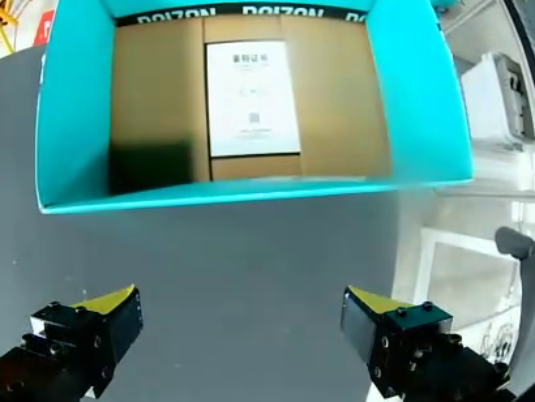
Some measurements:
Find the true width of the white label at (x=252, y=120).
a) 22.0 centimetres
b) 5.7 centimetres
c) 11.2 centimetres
c
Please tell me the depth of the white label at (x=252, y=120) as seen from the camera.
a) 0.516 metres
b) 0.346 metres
b
